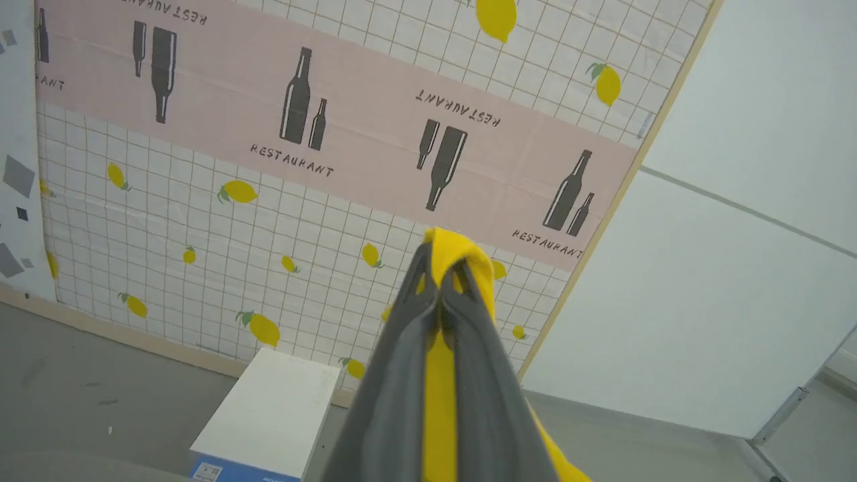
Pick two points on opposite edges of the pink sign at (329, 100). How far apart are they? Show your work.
Actual size ≈ 29.5 cm
Edges: (303, 184), (348, 42)
Size in the image = √((348 − 303)² + (184 − 42)²) = 149 px
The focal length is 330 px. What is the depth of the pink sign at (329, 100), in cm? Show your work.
Depth = focal length × actual size ÷ size in the image = 330 × 29.5 ÷ 149 = 65.3 cm
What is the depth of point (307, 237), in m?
0.74
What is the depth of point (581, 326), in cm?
103.5
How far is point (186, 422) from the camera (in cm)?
75.3
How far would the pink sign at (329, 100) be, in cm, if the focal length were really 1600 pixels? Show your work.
Depth = focal length × actual size ÷ size in the image = 1600 × 29.5 ÷ 149 = 316.8 cm
